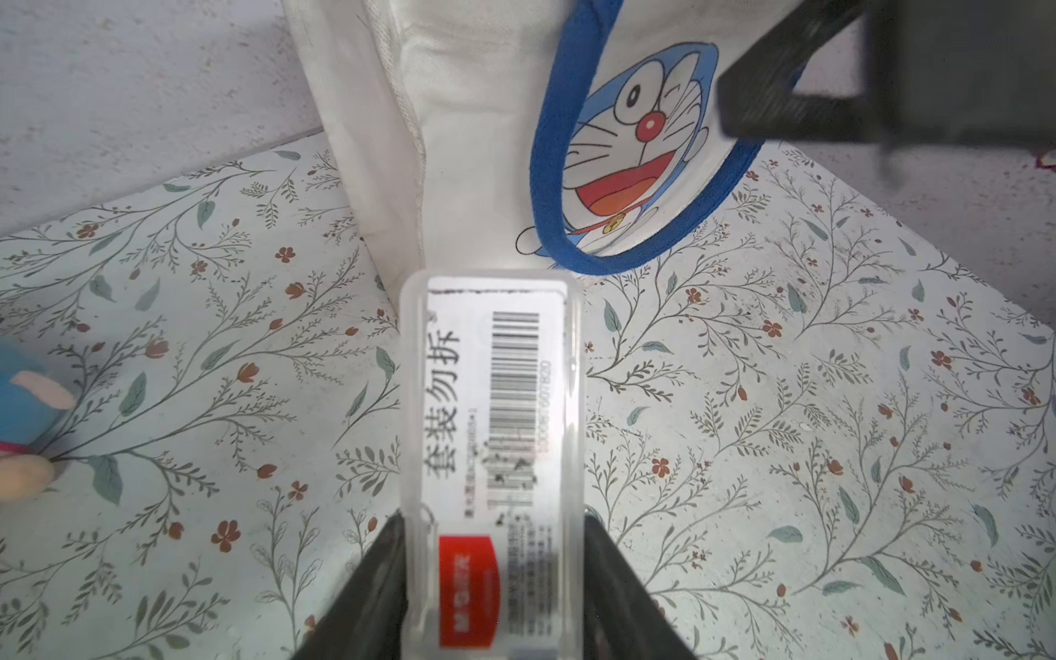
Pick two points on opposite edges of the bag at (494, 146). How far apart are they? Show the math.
Actual size ≈ 28.6 cm
Endpoints: (331, 146), (759, 146)
Size in the image = 759 − 331 = 428 px
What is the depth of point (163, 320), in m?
0.296
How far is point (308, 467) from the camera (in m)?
0.256
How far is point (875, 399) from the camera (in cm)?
31.7
